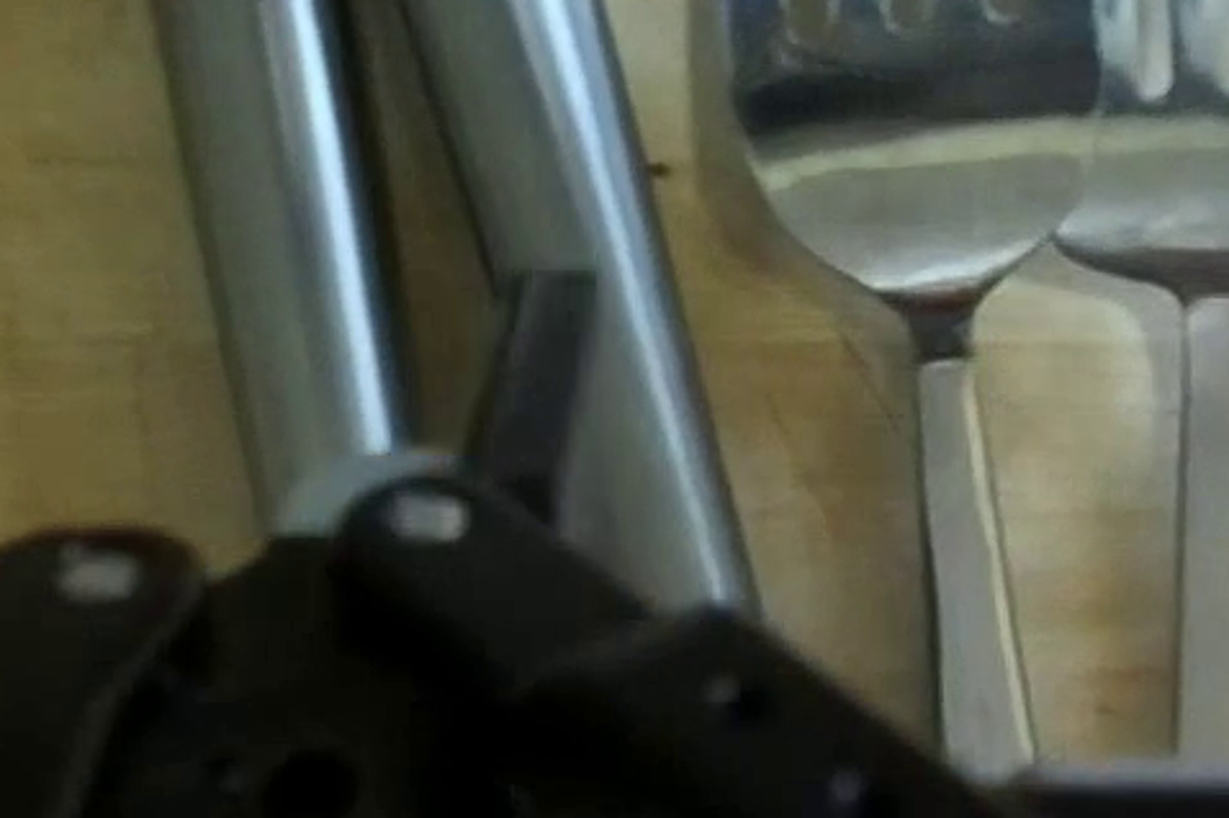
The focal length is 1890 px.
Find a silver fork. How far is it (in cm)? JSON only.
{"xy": [911, 99], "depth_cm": 20.7}
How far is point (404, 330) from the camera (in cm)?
21.3
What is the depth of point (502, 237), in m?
0.203
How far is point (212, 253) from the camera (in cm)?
20.4
